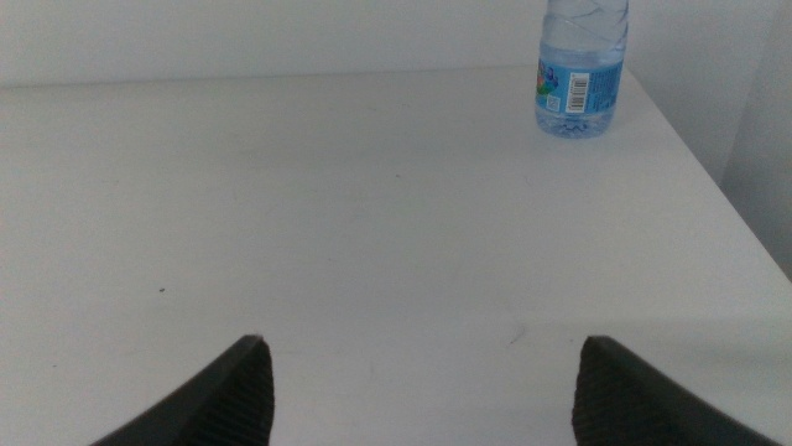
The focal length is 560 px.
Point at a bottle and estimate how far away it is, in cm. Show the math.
Position in the image: (584, 30)
Edge pixels: (539, 63), (621, 71)
Size in pixels = √((621 − 539)² + (71 − 63)²) = 82 px
Actual size ≈ 6.4 cm
Depth = focal length × actual size / size in pixels = 560 × 6.4 / 82 = 43.7 cm
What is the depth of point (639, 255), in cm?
34.9
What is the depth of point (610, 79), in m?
0.45
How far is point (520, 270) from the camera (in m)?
0.34
